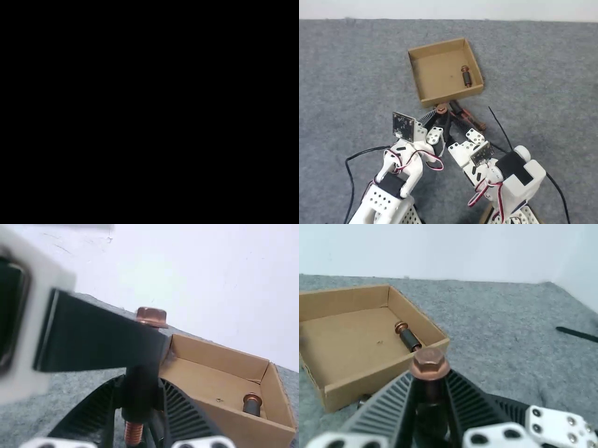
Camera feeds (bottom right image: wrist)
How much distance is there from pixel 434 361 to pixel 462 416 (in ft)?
0.11

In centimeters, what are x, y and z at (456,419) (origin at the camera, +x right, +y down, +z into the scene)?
(0.5, 3.3, 8.3)

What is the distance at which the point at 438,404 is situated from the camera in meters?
0.12

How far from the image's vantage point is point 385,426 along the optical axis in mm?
79

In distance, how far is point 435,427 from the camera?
0.13 m

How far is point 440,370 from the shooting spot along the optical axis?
0.368 ft

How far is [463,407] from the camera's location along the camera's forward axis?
3.52 inches

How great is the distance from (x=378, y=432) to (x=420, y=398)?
0.130ft

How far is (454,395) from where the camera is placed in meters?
0.10

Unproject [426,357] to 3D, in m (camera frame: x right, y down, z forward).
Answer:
(-0.010, 0.012, 0.112)

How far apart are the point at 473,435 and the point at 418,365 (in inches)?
1.94

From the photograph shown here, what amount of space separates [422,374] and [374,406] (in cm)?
3.0

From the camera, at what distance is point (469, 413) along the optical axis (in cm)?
8.7

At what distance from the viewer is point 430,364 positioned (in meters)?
0.11

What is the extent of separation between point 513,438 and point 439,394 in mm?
49

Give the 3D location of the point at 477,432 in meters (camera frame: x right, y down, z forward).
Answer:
(0.011, 0.033, 0.072)

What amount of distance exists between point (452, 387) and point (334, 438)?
0.05 m

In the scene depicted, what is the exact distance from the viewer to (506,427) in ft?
0.25
